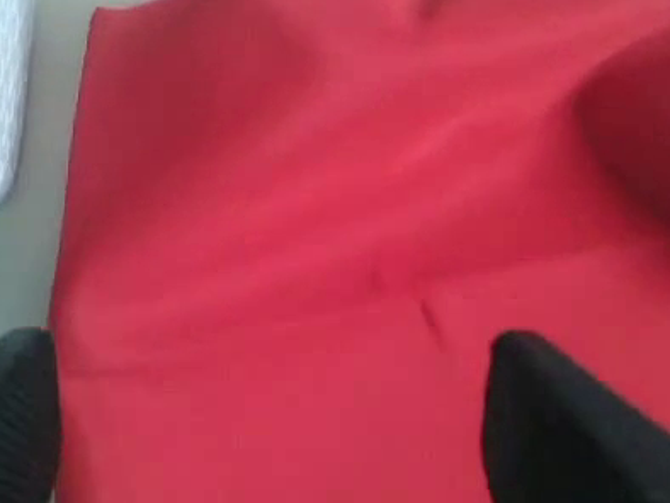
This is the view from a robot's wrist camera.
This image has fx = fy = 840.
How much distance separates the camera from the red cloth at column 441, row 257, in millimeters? That's 328 mm.
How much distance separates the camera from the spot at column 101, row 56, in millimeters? That's 284 mm.
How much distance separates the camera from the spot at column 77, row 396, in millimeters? That's 300 mm.
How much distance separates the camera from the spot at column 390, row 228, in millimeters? That's 325 mm.
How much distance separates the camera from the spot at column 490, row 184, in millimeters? That's 331 mm.
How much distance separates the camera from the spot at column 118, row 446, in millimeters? That's 306 mm.
